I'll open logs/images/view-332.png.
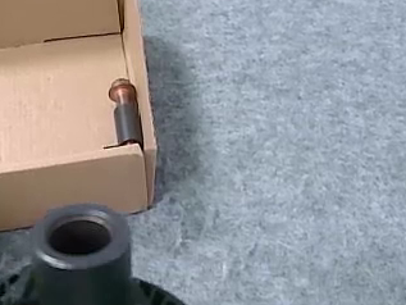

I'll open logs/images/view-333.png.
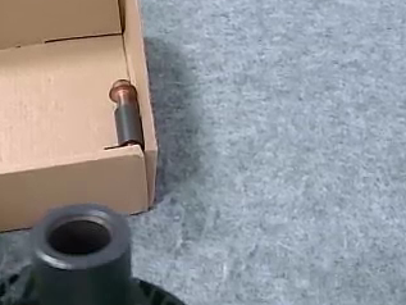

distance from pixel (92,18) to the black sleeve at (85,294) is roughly 0.384 metres
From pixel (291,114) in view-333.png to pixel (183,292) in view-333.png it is 0.159 metres.
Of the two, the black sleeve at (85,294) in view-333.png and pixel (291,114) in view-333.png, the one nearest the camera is the black sleeve at (85,294) in view-333.png.
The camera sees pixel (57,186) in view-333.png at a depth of 0.341 metres.
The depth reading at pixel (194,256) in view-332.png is 0.364 metres.
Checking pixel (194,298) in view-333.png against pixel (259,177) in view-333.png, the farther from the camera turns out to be pixel (259,177) in view-333.png.
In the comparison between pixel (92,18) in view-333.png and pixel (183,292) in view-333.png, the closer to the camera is pixel (183,292) in view-333.png.
